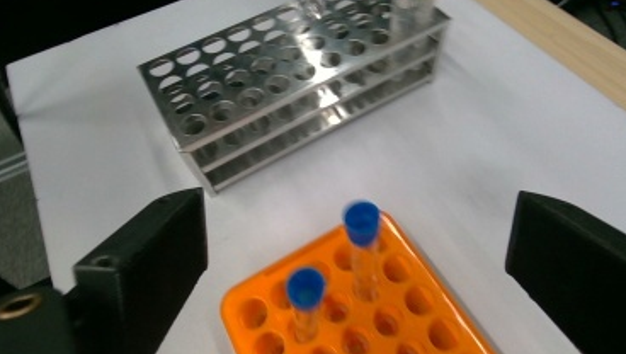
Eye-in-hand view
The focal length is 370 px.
the steel rack at [283, 84] distance to camera:
11.4 in
depth reading for point [597, 196]:
11.5 in
distance from camera to point [541, 155]:
12.4 in
depth gap point [48, 162] vs point [172, 121]:
3.3 in
camera depth of the orange rack at [402, 324]:
8.4 in
real distance the steel rack at [283, 84] to the orange rack at [402, 324]:
7.5 in
